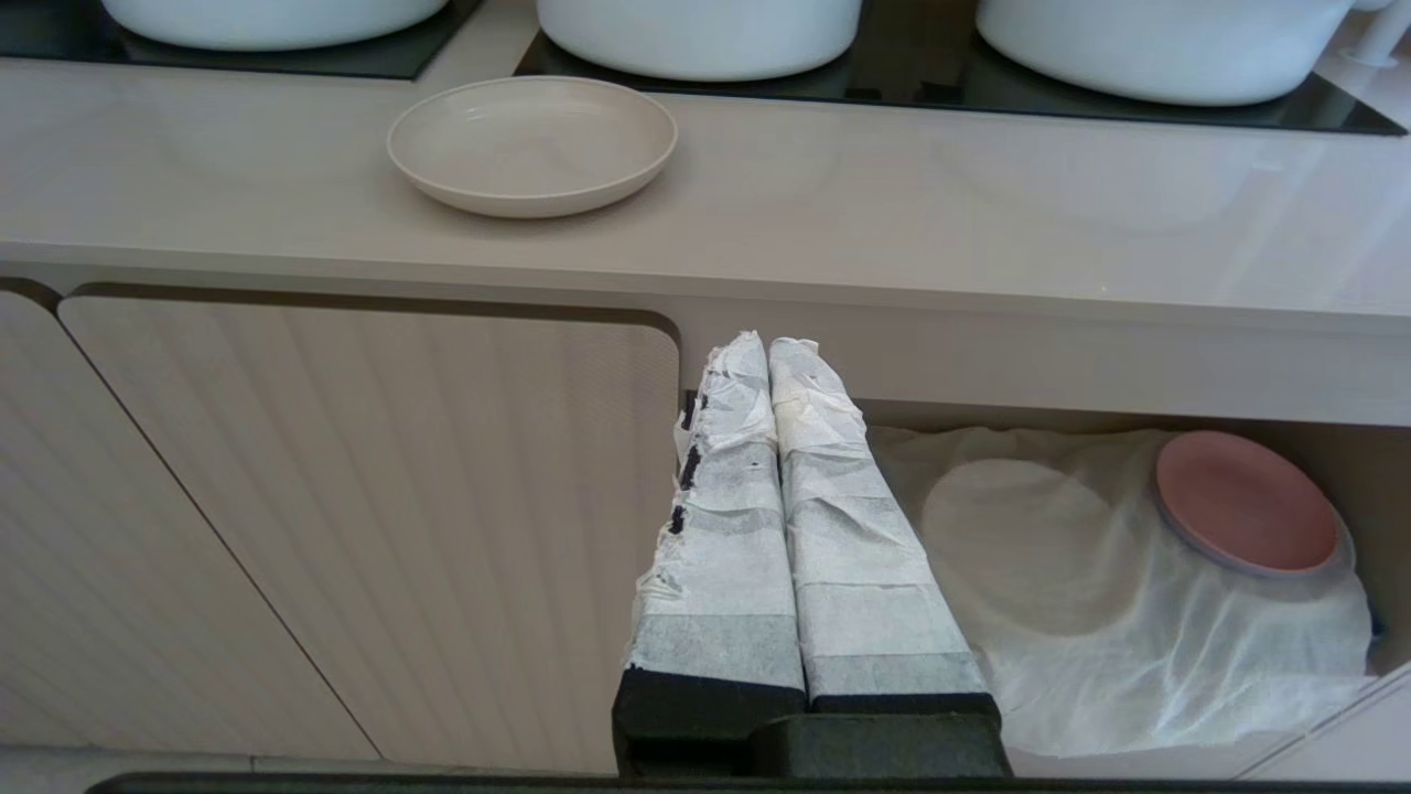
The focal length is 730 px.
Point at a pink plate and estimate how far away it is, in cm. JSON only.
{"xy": [1246, 502], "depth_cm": 85.1}
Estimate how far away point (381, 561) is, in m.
0.646
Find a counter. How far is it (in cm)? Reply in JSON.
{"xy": [992, 221], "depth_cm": 49.3}
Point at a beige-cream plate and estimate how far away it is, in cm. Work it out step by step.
Pixel: (532, 141)
Endpoints: (386, 147), (676, 147)
Size in the image = 676 - 386 = 290 px
True size ~ 19.4 cm
Distance from the camera = focal length * true size / size in the image = 730 * 19.4 / 290 = 48.8 cm
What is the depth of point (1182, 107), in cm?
64.9
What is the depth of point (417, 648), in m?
0.762
